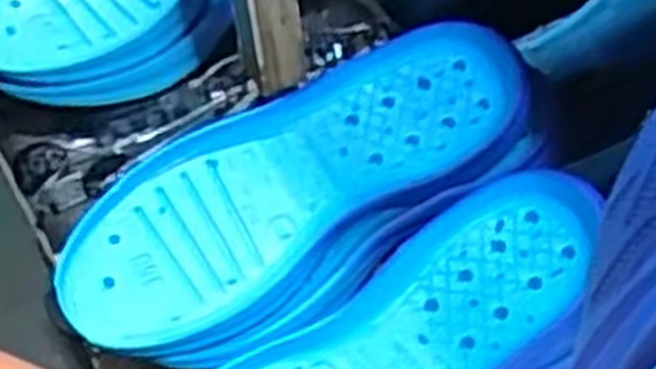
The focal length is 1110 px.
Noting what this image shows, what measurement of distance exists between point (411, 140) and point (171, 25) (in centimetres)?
16.0

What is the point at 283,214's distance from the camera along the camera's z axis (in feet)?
1.753

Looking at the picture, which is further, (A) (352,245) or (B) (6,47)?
(B) (6,47)

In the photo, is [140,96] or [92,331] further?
[140,96]

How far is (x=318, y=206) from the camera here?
20.98 inches

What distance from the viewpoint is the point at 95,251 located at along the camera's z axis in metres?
0.519

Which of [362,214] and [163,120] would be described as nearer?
[362,214]

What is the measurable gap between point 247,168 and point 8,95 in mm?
163

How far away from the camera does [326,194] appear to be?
1.766ft

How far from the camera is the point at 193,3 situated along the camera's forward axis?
0.615 metres

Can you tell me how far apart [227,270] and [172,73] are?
0.473 feet

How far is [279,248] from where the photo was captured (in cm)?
53.1

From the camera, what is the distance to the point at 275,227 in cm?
53.4

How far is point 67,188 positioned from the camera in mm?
592

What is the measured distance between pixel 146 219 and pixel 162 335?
2.35 inches

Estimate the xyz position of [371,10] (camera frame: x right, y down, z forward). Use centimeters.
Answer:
(2.6, -10.4, 66.7)

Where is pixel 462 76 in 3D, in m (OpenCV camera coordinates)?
(0.067, -0.053, 0.551)

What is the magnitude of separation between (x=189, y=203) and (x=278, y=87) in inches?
2.91

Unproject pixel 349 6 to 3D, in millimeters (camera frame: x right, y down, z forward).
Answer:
(13, -106, 665)

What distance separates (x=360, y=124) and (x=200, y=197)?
86 mm

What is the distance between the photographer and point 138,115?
0.621 meters
